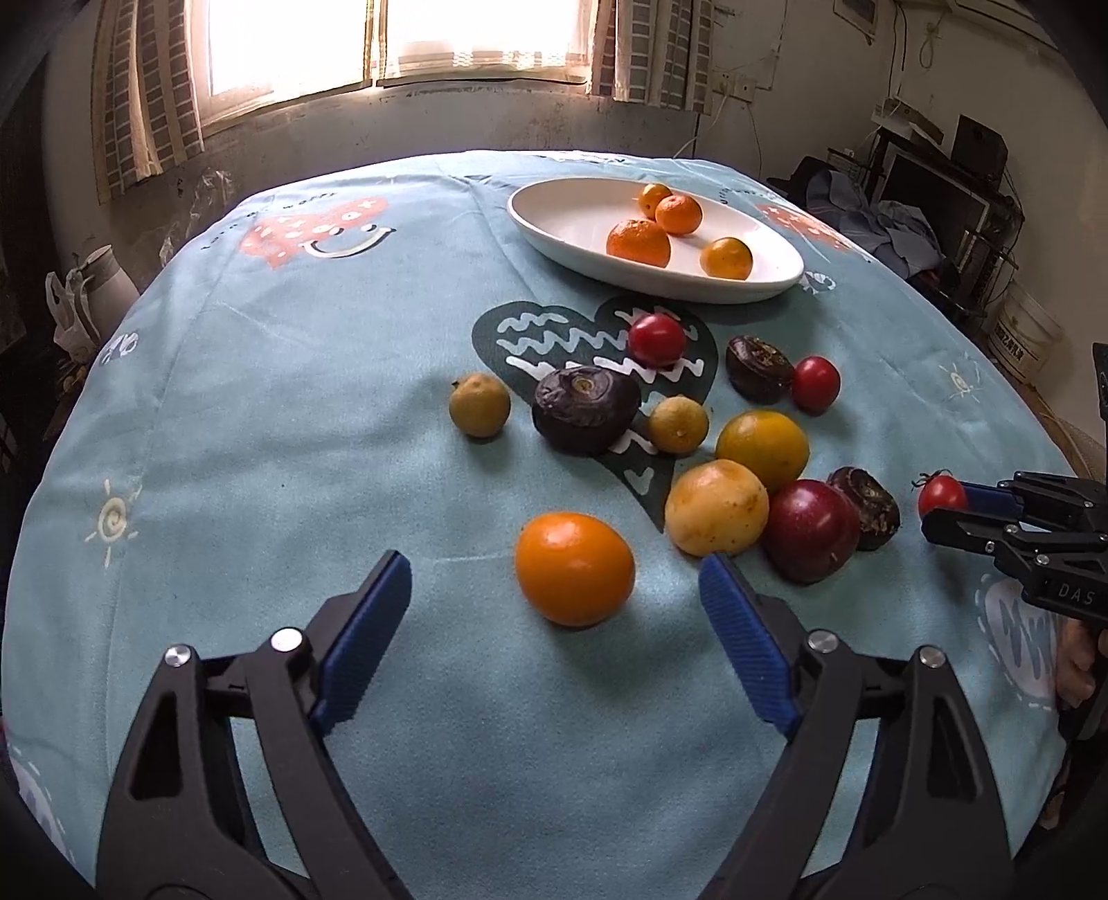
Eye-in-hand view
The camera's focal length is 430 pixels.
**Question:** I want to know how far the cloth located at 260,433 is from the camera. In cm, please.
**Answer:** 16.7

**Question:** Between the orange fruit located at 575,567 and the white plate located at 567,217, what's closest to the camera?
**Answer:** orange fruit

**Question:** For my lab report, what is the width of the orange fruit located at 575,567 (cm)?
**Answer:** 3.6

